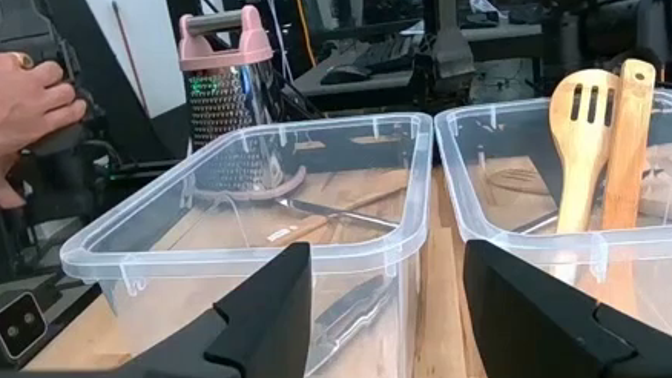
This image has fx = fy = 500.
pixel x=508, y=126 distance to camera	16.7 inches
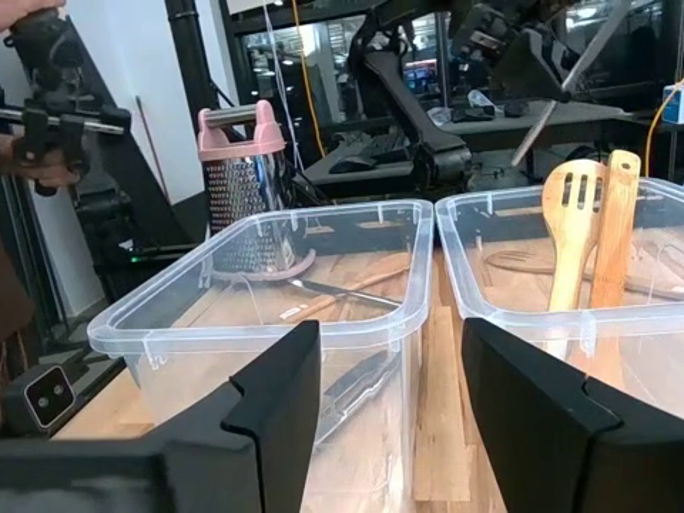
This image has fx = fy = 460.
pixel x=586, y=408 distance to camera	2.5 inches
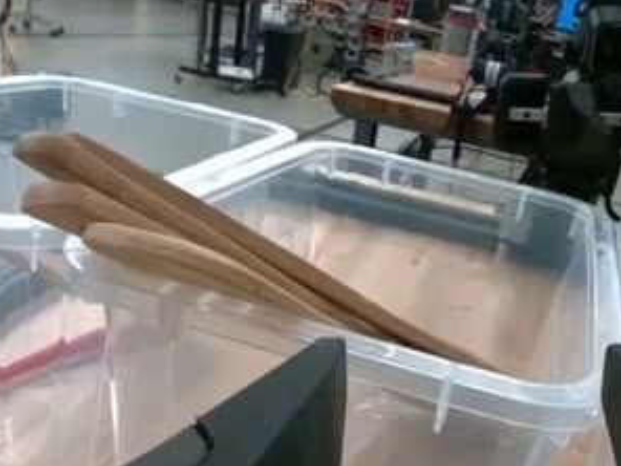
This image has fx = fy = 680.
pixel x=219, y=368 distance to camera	9.6 inches
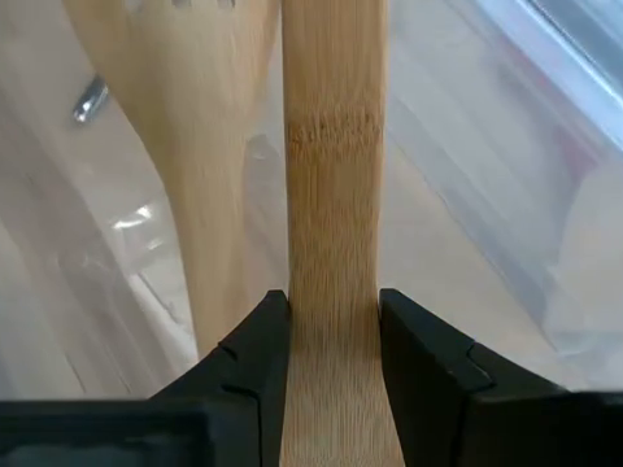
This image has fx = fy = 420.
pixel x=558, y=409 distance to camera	1.7 inches
